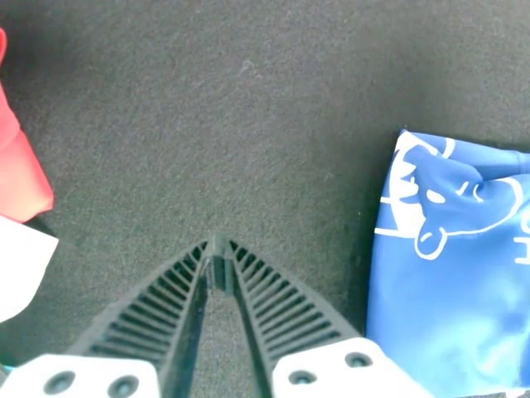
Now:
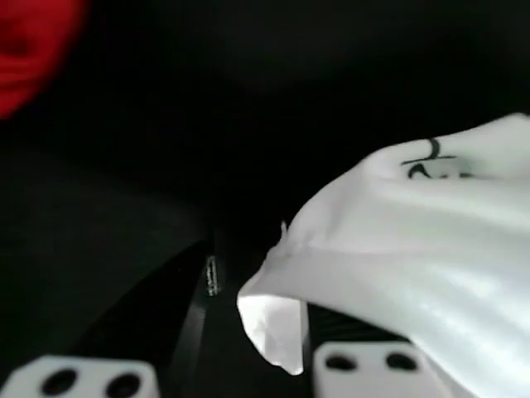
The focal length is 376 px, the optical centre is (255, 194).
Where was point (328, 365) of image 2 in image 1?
on the gripper
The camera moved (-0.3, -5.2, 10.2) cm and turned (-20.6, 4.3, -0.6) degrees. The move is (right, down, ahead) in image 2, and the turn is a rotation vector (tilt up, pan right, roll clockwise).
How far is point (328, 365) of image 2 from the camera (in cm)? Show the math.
Same point in image 1: it moves with the camera, so can't triangulate
Depth by eye: about 7.7 cm
